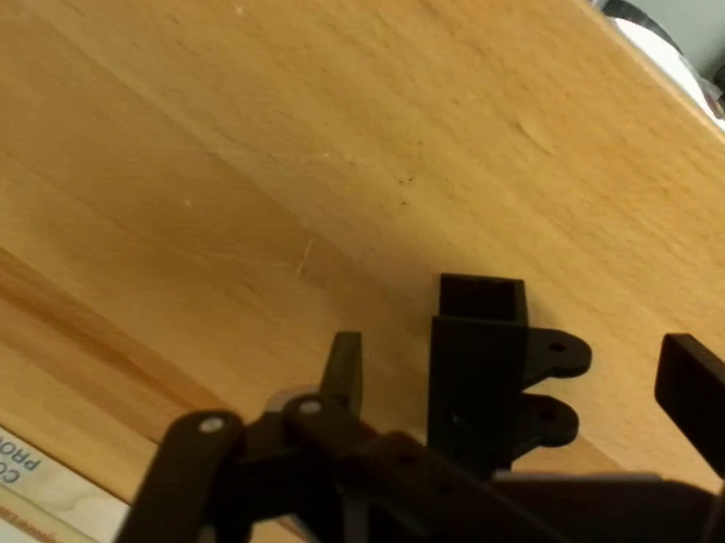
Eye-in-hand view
The range from the camera to the point at <377, 442> is 9.6 cm.
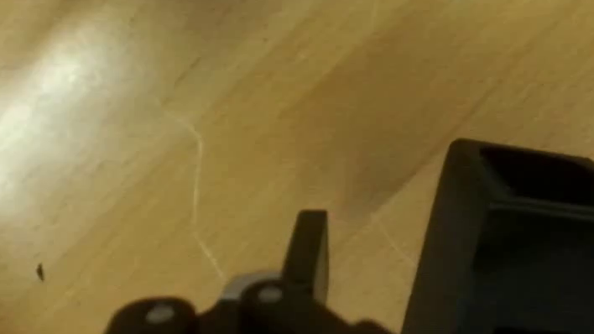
The range from the camera to the point at <301, 53> is 16.1 cm.
